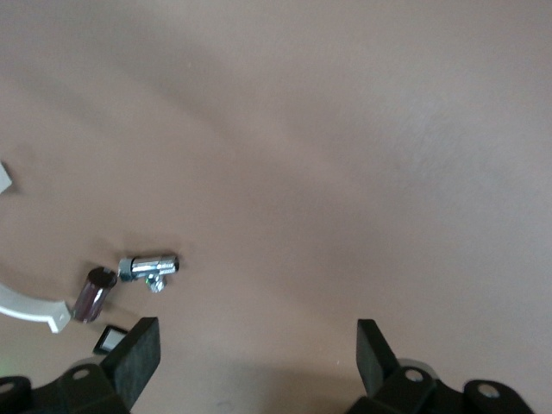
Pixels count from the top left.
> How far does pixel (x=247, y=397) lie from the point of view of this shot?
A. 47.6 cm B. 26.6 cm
A
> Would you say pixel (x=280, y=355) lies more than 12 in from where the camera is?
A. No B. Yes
B
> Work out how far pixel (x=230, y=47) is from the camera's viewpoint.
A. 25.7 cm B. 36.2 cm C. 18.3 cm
A
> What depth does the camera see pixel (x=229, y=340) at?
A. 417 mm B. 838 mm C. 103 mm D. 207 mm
A
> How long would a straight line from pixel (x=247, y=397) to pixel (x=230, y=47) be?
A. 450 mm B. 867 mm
A
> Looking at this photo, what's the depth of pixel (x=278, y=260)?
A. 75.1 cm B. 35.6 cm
B
